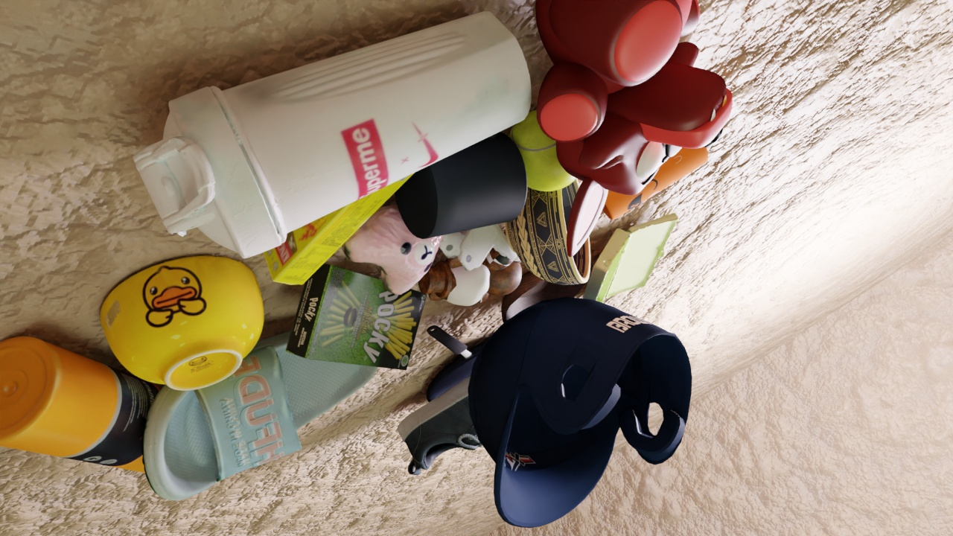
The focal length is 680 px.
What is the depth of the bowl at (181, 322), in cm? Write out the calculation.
Edge pixels: (100, 322), (264, 322)
Actual size parallel to the image plane ≈ 12.6 cm
Size in the image = 264 − 100 = 164 px
Distance from the camera = focal length × actual size / size in the image = 680 × 12.6 / 164 = 52.2 cm
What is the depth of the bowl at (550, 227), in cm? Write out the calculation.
Edge pixels: (574, 181), (574, 284)
Actual size parallel to the image plane ≈ 9.3 cm
Size in the image = 284 − 181 = 103 px
Distance from the camera = focal length × actual size / size in the image = 680 × 9.3 / 103 = 61.4 cm
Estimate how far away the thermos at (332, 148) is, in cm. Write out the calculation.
Edge pixels: (156, 211), (517, 40)
Actual size parallel to the image plane ≈ 23.3 cm
Size in the image = √((517 − 156)² + (211 − 40)²) = 399 px
Distance from the camera = focal length × actual size / size in the image = 680 × 23.3 / 399 = 39.7 cm
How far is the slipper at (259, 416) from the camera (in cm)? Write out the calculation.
Edge pixels: (146, 477), (377, 369)
Actual size parallel to the image plane ≈ 22.9 cm
Size in the image = √((377 − 146)² + (477 − 369)²) = 255 px
Distance from the camera = focal length × actual size / size in the image = 680 × 22.9 / 255 = 61.1 cm
